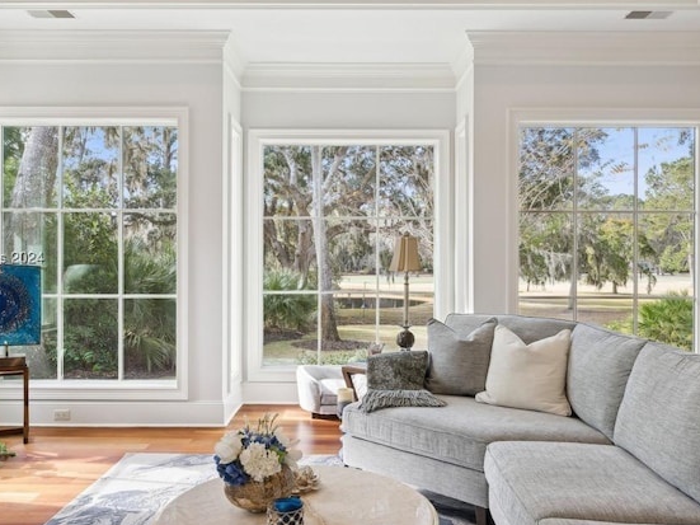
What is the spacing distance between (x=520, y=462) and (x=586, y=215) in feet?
8.88

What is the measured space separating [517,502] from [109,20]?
3.89 m

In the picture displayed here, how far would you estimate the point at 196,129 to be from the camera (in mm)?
4461

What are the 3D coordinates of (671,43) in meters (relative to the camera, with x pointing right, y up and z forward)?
(2.27, 1.54, 4.36)

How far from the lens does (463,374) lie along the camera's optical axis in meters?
3.49

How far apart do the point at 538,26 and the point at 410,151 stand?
1.42 metres

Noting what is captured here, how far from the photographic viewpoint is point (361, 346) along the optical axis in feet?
17.2

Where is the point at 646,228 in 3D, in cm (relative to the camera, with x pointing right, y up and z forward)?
(220, 26, 461)

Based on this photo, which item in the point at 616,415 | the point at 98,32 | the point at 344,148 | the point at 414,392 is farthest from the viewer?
the point at 344,148

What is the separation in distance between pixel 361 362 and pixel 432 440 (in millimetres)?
1798

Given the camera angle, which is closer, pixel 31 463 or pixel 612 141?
pixel 31 463

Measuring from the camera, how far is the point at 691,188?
15.0ft

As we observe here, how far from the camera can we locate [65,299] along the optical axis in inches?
183

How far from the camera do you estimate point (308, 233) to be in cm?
520

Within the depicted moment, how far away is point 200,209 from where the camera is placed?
4467 millimetres

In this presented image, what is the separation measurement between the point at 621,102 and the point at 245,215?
117 inches

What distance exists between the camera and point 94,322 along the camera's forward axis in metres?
4.68

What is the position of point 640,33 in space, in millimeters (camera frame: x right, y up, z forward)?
(2028, 1594, 4317)

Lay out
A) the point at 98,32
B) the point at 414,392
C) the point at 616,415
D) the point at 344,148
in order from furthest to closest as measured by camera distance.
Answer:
the point at 344,148
the point at 98,32
the point at 414,392
the point at 616,415

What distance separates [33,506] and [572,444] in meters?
2.58

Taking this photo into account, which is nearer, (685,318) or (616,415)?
(616,415)

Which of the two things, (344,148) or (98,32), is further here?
(344,148)

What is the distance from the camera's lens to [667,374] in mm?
2322
